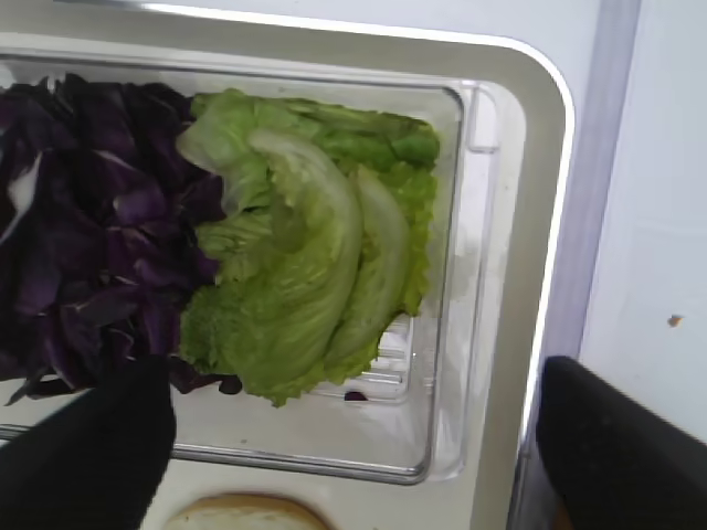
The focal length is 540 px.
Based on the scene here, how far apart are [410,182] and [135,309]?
0.119 m

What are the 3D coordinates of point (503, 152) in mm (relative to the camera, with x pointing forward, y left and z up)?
(217, -59, 38)

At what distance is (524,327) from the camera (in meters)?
0.211

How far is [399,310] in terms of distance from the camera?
212 millimetres

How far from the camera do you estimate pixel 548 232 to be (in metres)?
0.200

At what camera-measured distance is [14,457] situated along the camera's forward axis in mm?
77

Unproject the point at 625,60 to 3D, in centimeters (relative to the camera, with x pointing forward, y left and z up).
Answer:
(21.2, -10.5, 7.3)

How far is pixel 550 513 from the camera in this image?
219 millimetres

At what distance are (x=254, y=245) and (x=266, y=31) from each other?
0.256ft

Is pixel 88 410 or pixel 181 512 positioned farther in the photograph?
pixel 181 512

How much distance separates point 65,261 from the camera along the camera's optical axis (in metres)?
0.209

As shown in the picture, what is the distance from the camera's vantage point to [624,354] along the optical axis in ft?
0.746

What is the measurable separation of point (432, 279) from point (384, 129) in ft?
0.194

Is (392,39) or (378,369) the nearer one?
(392,39)

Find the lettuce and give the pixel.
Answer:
(293, 276)

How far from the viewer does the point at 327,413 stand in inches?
9.28

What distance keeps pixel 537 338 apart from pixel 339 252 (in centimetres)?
8.2
